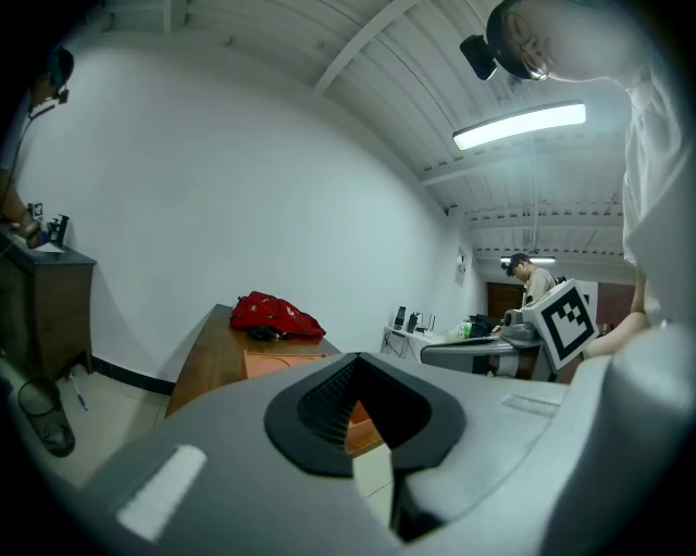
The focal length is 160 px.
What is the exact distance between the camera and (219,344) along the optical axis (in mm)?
432

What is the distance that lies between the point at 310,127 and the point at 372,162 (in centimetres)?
68.0

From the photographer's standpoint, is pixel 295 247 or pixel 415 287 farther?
pixel 415 287

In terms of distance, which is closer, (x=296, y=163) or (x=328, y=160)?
(x=296, y=163)

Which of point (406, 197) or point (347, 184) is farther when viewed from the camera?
point (406, 197)

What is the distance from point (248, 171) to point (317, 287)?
92.6cm

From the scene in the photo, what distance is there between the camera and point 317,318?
3.989 ft

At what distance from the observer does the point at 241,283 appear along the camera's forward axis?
896mm

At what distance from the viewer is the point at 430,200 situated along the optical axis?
2149 mm

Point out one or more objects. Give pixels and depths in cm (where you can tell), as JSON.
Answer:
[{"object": "box", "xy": [284, 364]}, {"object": "backpack", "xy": [274, 316], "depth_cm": 72.5}]

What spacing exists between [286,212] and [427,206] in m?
1.960

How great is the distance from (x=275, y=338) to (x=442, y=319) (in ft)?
7.394

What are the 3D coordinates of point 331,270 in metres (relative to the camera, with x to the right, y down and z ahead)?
(-0.150, -0.049, 1.260)

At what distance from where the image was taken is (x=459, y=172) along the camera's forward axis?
155.7 centimetres

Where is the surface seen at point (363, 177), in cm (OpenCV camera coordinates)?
(12.2, -92.9, 138.4)

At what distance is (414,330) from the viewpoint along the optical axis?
5.250ft

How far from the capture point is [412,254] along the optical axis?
1.904 meters

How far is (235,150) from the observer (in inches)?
29.93
